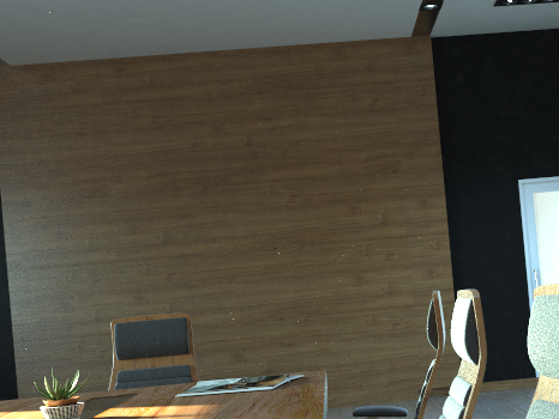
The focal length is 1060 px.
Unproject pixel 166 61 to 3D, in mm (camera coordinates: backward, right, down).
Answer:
(-11039, -1123, -1483)

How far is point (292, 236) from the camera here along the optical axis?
426 inches

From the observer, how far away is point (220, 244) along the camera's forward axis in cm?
1086

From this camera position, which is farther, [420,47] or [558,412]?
[420,47]

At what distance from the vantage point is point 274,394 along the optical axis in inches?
153

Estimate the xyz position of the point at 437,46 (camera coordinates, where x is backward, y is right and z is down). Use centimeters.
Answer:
(-1102, 164, -170)

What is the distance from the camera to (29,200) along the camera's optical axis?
1098 centimetres

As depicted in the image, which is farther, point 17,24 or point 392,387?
point 392,387

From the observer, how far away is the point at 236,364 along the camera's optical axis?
10.8 metres

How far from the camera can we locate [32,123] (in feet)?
36.2

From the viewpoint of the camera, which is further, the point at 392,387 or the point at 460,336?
the point at 392,387

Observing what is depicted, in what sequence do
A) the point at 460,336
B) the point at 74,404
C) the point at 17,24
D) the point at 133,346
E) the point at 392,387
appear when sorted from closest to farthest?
1. the point at 460,336
2. the point at 74,404
3. the point at 133,346
4. the point at 17,24
5. the point at 392,387

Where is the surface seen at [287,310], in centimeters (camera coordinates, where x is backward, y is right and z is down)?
(-1078, 8, 103)

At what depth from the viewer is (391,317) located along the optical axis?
10.7 metres

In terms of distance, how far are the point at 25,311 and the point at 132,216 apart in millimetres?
1416

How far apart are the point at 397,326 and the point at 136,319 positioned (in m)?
5.69

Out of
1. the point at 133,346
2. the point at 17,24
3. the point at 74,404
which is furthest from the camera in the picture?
the point at 17,24

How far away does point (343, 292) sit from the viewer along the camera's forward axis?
424 inches

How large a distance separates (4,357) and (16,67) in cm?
290

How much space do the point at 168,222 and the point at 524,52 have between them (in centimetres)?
407

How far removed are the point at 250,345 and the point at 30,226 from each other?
248 centimetres

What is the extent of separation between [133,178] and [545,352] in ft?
29.4

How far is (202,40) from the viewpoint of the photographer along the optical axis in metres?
10.6
